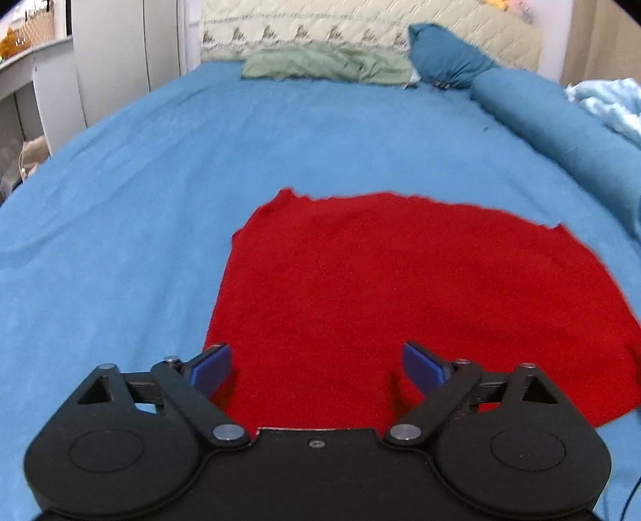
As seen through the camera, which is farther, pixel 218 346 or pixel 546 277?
pixel 546 277

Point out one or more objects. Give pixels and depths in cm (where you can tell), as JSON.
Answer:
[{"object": "blue pillow", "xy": [445, 55], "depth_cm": 97.8}, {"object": "rolled blue duvet", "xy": [561, 135]}, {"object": "red garment", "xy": [400, 289], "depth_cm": 21.9}, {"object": "quilted headboard", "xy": [360, 23]}, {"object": "blue bed sheet", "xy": [159, 200], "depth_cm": 29.8}, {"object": "green pillow", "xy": [328, 66], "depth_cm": 88.2}]

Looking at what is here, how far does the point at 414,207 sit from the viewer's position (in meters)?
0.30

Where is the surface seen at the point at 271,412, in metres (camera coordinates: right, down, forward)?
(-0.027, 0.084, 0.149)

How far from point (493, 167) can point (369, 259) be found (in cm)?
38.4

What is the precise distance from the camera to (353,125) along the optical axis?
0.51 meters

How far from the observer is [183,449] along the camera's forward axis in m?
0.05

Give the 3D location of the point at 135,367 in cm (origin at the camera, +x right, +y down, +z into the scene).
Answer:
(-12.3, 6.9, 15.9)

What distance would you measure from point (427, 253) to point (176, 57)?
5.043 feet

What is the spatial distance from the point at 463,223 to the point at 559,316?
0.14 m

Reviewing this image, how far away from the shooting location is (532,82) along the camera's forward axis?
609 mm

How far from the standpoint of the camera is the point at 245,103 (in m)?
0.60

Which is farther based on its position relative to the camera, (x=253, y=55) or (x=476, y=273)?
(x=253, y=55)

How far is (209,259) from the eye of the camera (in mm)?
237

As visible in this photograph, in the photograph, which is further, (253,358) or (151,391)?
(253,358)

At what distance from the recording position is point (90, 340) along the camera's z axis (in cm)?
16.6

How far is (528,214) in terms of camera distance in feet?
1.13

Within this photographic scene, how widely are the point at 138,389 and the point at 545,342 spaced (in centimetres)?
26.9
